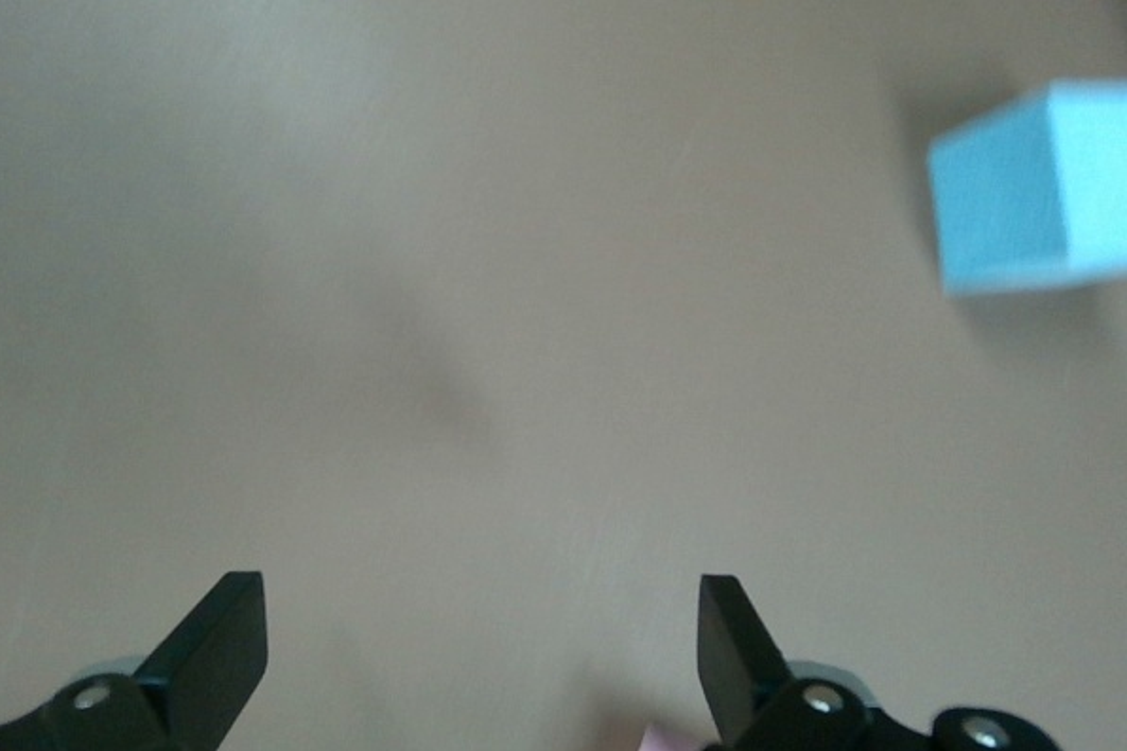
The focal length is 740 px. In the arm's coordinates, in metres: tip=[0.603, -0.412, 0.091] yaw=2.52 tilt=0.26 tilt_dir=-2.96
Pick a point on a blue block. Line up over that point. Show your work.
Blue block: pixel (1027, 178)
Going straight down, the gripper lands at: (449, 541)
Offset right in the picture: about 0.203 m
Offset up in the picture: about 0.126 m
Picture right, in the arm's axes = (cos(yaw), sin(yaw)) = (cos(2.52), sin(2.52)) = (-0.813, 0.582)
Picture up, in the arm's axes = (-sin(yaw), cos(yaw)) = (-0.582, -0.813)
Move = offset right * picture right + offset up * picture up = 0.203 * (-0.813, 0.582) + 0.126 * (-0.582, -0.813) = (-0.238, 0.016) m
Target = tip + move = (0.603, -0.412) + (-0.238, 0.016) = (0.365, -0.396) m
Length of the move = sqrt((-0.238)^2 + 0.016^2) = 0.239 m
Already lined up (within 0.02 m)? 0.239 >= 0.02, so no
